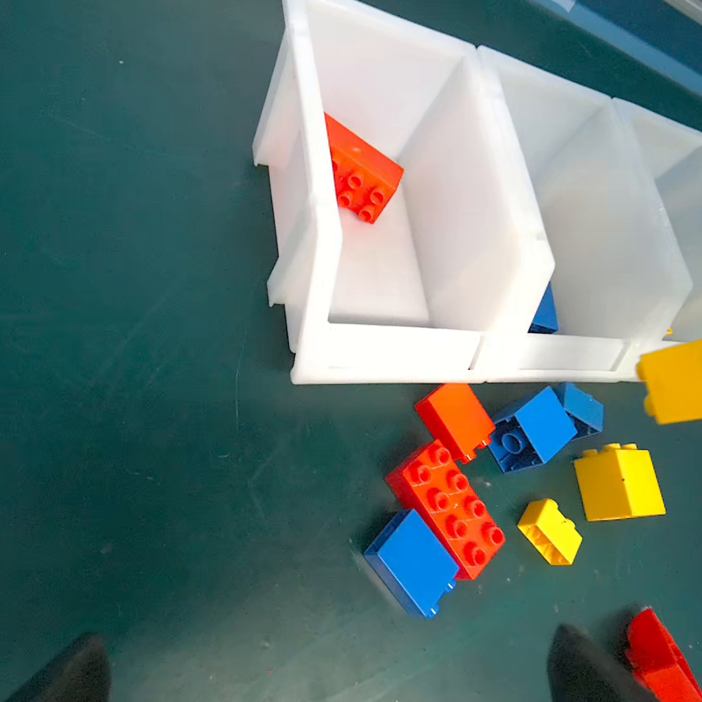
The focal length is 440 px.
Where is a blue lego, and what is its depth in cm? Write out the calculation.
Location: (407, 554)
Edge pixels: (388, 587), (441, 544)
Span in the image = √((441 - 388)² + (587 - 544)²) = 68 px
Real span ≈ 3.3 cm
Distance from the camera = focal length · real span / span in the image = 440 · 3.3 / 68 = 21.4 cm
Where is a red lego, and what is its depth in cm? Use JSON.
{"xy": [429, 483], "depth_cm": 22.9}
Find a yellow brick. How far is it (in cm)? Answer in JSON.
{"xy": [552, 532], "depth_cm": 25.6}
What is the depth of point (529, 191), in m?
0.233
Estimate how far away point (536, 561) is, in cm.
26.3
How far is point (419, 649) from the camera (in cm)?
22.1
